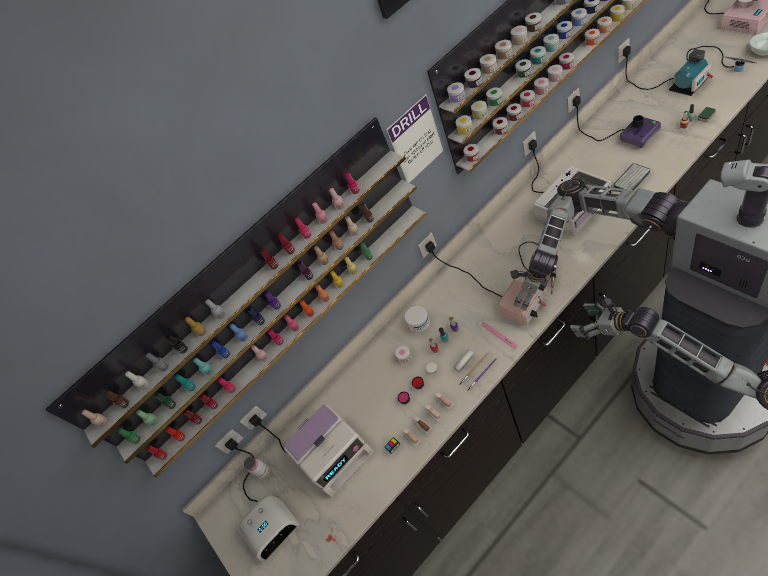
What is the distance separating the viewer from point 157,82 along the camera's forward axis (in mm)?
1309

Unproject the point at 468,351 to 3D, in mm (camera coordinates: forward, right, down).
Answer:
(2126, 326, 245)

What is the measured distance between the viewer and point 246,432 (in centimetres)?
210.8

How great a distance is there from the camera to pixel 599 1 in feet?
7.384

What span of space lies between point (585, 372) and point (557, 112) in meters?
1.309

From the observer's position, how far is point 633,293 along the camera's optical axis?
270.3 centimetres

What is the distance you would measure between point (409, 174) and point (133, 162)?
0.989 meters

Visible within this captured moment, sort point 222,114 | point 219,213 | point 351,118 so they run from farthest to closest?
1. point 351,118
2. point 219,213
3. point 222,114

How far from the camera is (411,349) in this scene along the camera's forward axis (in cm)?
224.3

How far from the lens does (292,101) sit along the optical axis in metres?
1.574

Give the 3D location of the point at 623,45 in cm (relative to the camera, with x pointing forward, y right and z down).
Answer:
(259.6, 112.9, -114.4)

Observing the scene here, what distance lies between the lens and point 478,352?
213.8 cm

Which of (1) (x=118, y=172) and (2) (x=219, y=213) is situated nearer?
(1) (x=118, y=172)

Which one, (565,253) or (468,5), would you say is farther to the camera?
(565,253)

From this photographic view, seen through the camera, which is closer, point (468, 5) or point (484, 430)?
point (468, 5)

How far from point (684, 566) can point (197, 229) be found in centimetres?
229.7

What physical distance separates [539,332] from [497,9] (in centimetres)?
117.9

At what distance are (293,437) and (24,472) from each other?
0.810 m

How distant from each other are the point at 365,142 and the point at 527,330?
94.4cm

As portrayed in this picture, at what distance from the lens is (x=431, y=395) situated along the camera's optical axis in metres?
2.096

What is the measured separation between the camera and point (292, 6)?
144.3 cm

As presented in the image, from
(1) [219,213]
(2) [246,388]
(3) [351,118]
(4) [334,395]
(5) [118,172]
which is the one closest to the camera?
(5) [118,172]

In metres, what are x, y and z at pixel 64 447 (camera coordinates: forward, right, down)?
(1.606, -0.932, 0.465)
